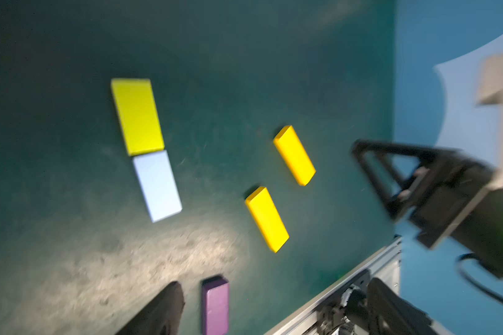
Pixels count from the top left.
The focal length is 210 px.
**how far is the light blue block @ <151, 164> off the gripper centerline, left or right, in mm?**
It comes to 115 mm left.

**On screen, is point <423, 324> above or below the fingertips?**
In the photo, point <423, 324> is below the fingertips.

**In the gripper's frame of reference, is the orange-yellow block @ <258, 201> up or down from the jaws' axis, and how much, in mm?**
Move 85 mm down.

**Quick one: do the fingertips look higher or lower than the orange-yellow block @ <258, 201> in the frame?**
The fingertips are lower in the frame.

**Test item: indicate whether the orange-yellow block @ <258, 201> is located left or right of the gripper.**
Left for the orange-yellow block @ <258, 201>.

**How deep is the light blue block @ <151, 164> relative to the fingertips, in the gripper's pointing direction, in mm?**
109 mm ahead.

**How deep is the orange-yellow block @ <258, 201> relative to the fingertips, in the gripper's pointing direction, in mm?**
163 mm along the approach axis.

